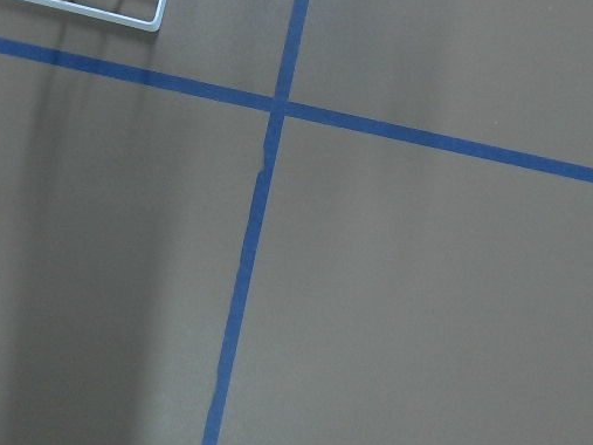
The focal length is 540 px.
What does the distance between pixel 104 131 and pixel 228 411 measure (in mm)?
203

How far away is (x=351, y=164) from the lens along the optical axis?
14.46 inches

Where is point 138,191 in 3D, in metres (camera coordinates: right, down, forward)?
(-0.104, -0.020, 0.352)

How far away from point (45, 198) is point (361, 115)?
0.711 ft

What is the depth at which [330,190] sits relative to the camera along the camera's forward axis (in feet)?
1.202

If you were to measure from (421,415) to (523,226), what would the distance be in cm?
14.8

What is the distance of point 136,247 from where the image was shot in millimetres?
353

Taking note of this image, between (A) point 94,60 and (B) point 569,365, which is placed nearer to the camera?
(A) point 94,60

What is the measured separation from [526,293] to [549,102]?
13.4 cm

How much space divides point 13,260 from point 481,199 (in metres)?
0.315

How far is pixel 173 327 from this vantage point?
1.174 feet

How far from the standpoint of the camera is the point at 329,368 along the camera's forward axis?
37.1 centimetres

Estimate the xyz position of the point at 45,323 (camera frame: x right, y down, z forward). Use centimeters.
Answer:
(-16.3, 6.6, 34.8)

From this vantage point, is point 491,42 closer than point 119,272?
No

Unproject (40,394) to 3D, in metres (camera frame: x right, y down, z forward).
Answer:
(-0.166, 0.111, 0.350)

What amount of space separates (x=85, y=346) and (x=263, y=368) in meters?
0.118

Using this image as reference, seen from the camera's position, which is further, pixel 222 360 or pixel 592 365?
pixel 592 365

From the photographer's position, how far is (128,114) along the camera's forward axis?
349 mm

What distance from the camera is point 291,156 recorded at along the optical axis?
0.363 metres

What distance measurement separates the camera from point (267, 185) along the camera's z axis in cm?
36.2

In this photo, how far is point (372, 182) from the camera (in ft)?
1.212
